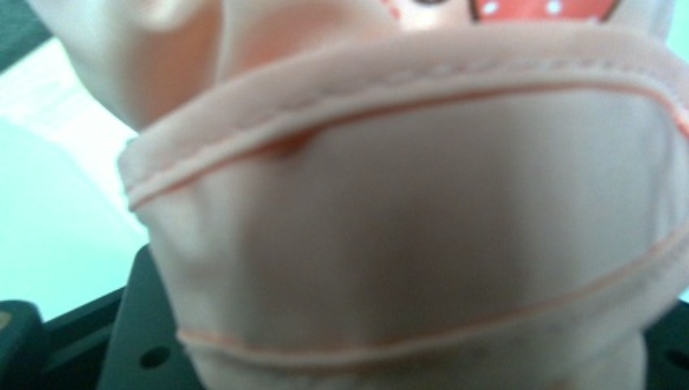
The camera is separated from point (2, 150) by 26.3 centimeters.
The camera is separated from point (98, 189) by 25.6 centimeters.
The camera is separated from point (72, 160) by 26.2 centimeters.
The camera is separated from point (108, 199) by 25.4 centimeters.
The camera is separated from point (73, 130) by 26.8 centimeters.
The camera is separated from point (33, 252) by 24.4 centimeters.
